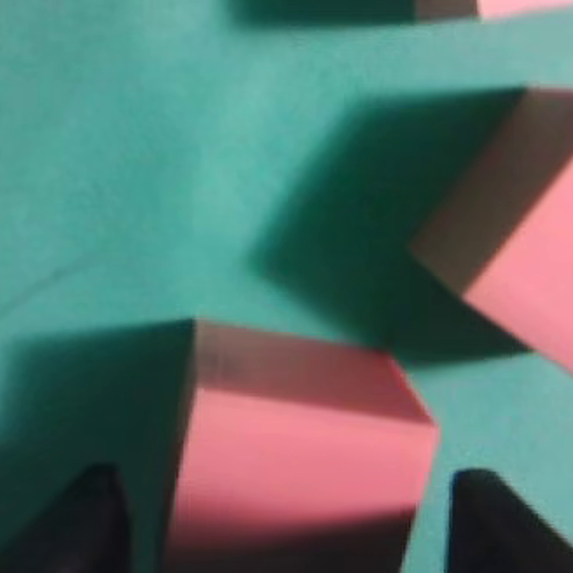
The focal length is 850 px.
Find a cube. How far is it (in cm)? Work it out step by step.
Position in the image: (292, 477)
Endpoints: (177, 463), (420, 501)
Size in the image = √((420 - 177)² + (501 - 463)²) = 246 px
Actual size ≈ 3.0 cm
Distance from the camera = focal length · actual size / size in the image = 850 · 3.0 / 246 = 10.4 cm
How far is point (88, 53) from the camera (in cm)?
11.9
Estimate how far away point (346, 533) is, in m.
0.105
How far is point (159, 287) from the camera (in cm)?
12.8
